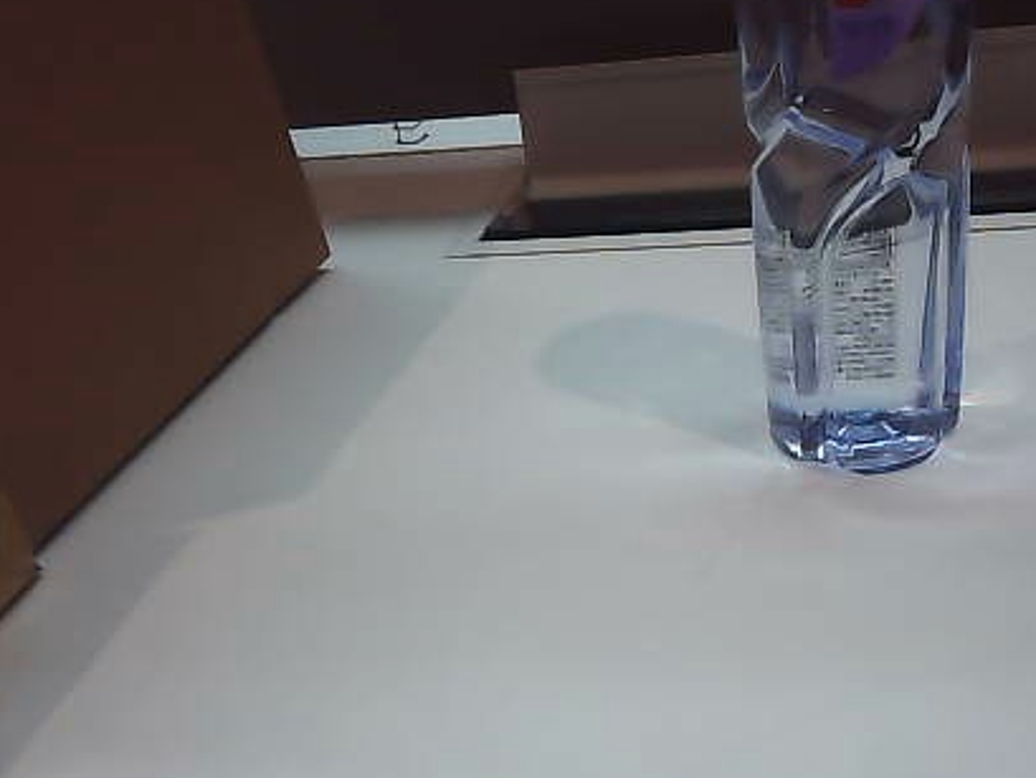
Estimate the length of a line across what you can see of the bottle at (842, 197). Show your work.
Actual size ≈ 6.1 cm
Edges: (751, 197), (968, 197)
Apparent size = 968 - 751 = 217 px
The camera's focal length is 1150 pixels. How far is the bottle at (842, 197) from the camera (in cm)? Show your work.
Distance = focal length × actual size / apparent size = 1150 × 6.1 / 217 = 32.3 cm
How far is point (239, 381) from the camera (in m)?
0.473
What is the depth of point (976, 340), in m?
0.424
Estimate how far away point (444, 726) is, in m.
0.295
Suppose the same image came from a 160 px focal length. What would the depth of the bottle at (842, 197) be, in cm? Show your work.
Distance = focal length × actual size / apparent size = 160 × 6.1 / 217 = 4.5 cm
